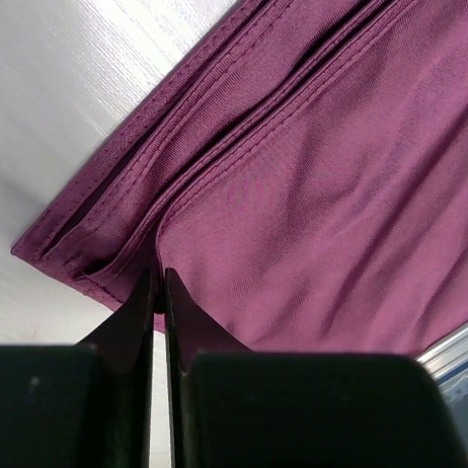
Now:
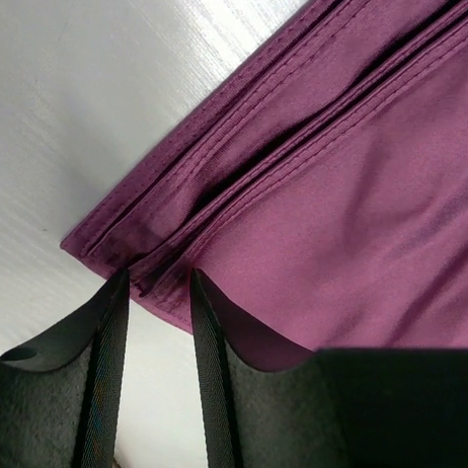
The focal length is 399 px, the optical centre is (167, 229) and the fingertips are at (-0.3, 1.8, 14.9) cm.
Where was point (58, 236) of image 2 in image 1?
[4, 242]
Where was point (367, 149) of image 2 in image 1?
[302, 137]
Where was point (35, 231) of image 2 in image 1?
out of view
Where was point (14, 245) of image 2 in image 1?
out of view
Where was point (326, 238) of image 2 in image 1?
[272, 223]
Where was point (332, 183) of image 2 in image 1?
[274, 171]
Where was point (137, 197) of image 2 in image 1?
[91, 193]
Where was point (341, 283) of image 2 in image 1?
[287, 264]
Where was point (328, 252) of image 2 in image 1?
[274, 236]
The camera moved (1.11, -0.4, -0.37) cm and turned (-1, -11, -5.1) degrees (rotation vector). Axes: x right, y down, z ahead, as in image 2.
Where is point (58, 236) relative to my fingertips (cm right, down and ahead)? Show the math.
Match in image 1: (4, 242)
Lens distortion: small
With the camera's turn undone = (4, 242) rotated by (1, 11, 5.1) degrees = (88, 224)
Disparity in x = 88 - 58 = 30 px
Pixels from centre = 88 - 167 = -79 px
Depth = (focal length · move right - pixels from centre · move ahead) / disparity = (399 · 1.11 - (-79) · (-0.37)) / 30 = (442.89 - 29.23) / 30 = 413.66 / 30 = 13.8 cm
Right of the camera = (x - centre x) · depth / focal length = (58 - 167) · 13.8 / 399 = -3.8 cm
Down from the camera = (y - centre y) · depth / focal length = (236 - 229) · 13.8 / 399 = 0.2 cm
From the fingertips = (right, down, depth) - fingertips = (-3.8, 0.2, 13.8) - (-0.3, 1.8, 14.9) = (-3.5, -1.6, -1.1) cm
Between the fingers? no
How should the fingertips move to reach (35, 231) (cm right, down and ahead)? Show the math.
Match in image 1: out of view, so can't triangulate
Depth by eye ≈ 14.3 cm
Right of the camera = (x - centre x) · depth / focal length = (35 - 167) · 14.3 / 399 = -4.7 cm
Down from the camera = (y - centre y) · depth / focal length = (231 - 229) · 14.3 / 399 = 0.1 cm
From the fingertips = (right, down, depth) - fingertips = (-4.7, 0.1, 14.3) - (-0.3, 1.8, 14.9) = (-4.4, -1.7, -0.6) cm
Between the fingers? maybe
